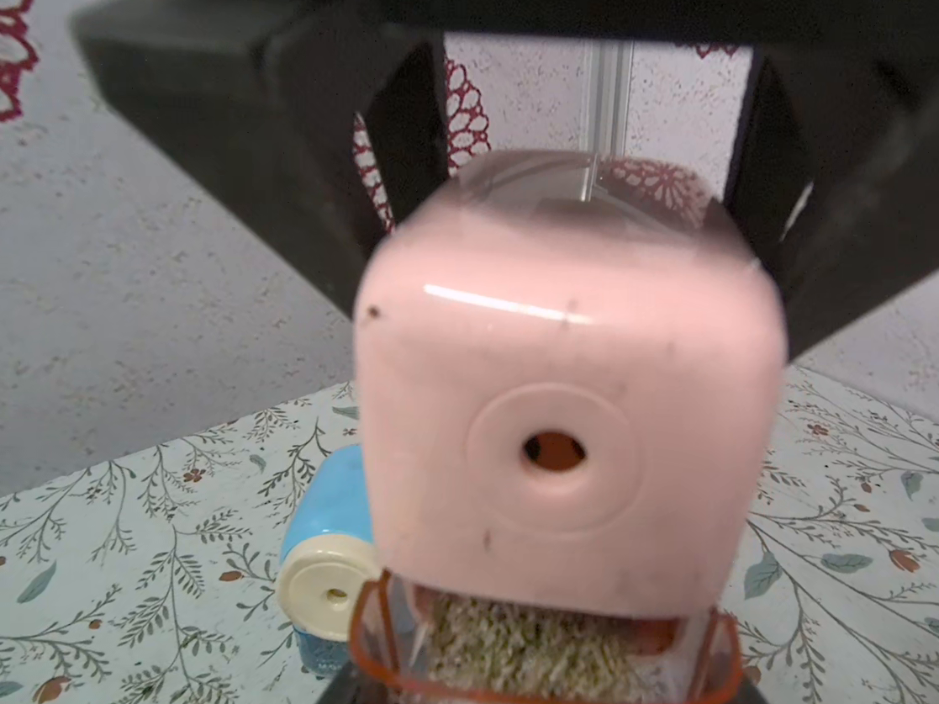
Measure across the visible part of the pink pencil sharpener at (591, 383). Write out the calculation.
Real size: about 4.8 cm
Edges: (355, 351), (775, 408)
Size in the image = sqrt((775 - 355)^2 + (408 - 351)^2) = 424 px
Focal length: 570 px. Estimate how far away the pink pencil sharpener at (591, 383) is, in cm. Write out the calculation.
Distance from the camera = focal length * real size / size in the image = 570 * 4.8 / 424 = 6.5 cm
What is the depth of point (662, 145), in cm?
62.8
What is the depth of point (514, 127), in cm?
59.9
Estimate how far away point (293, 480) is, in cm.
37.6
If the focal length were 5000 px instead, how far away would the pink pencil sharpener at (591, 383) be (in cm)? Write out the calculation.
Distance from the camera = focal length * real size / size in the image = 5000 * 4.8 / 424 = 56.6 cm
